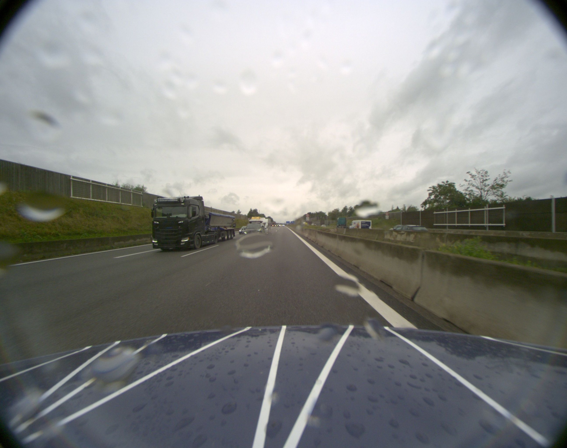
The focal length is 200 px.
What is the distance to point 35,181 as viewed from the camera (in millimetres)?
18120

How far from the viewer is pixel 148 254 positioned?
12.7 metres

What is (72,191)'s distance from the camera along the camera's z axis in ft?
69.3

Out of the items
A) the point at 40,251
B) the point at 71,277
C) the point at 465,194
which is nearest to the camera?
the point at 71,277

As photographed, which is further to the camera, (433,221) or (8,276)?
(433,221)

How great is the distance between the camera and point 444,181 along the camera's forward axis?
47351mm

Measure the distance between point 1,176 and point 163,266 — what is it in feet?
64.3

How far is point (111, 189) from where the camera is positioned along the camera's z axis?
85.2 ft

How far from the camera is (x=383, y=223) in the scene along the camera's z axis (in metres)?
57.9

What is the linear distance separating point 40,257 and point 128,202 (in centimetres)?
2036

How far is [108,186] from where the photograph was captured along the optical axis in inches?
1013

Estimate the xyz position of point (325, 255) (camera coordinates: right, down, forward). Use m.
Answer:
(2.10, 1.50, 10.27)

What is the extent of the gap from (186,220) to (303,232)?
1701cm

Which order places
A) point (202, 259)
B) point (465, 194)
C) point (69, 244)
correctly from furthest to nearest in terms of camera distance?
point (465, 194), point (69, 244), point (202, 259)

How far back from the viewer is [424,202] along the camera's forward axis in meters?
46.8

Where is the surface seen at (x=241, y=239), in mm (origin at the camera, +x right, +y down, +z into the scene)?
(-5071, 1547, 23368)

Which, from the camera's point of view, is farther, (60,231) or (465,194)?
(465,194)

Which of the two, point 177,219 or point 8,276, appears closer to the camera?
point 8,276

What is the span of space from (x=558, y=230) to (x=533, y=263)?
830 inches

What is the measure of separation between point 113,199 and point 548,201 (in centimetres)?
4866

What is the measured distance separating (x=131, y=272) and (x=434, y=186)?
55911mm

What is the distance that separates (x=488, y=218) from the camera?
81.3 feet

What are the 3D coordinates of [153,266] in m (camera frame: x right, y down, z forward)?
(-5.79, 1.77, 8.76)
